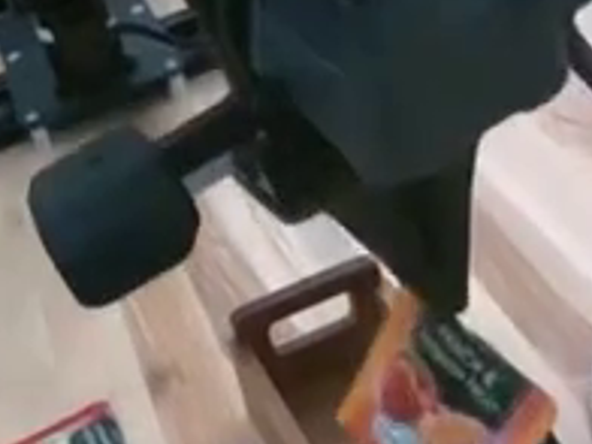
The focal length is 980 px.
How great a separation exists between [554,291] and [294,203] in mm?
273

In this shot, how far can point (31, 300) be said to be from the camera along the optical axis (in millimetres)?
570

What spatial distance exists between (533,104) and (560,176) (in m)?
0.369

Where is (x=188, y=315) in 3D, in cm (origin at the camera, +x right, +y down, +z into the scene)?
(-5.9, 5.1, 54.0)

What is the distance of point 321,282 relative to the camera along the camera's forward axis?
1.466ft

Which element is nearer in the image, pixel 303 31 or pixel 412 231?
pixel 303 31

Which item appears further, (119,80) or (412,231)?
(119,80)

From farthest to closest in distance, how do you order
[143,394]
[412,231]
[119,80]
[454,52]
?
[119,80], [143,394], [412,231], [454,52]

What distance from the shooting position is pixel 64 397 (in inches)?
19.87

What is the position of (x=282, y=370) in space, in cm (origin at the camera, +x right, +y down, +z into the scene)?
(-0.7, 6.9, 46.3)

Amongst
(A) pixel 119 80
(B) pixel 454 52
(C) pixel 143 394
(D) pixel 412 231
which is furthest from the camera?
(A) pixel 119 80

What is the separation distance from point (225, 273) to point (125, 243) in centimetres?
31.5

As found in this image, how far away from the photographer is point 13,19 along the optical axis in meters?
0.811

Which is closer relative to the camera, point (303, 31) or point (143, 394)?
point (303, 31)

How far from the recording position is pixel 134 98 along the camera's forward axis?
72.1 centimetres

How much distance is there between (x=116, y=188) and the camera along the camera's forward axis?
9.89 inches

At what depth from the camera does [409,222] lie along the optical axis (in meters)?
0.294

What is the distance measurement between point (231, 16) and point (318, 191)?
5.5cm

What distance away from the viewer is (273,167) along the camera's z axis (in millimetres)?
267

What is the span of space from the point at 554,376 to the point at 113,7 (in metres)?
0.448

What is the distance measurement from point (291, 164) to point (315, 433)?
0.702 ft

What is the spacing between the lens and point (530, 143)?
1.995 ft

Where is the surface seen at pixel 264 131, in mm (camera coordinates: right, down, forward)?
(-9, -23, 265)
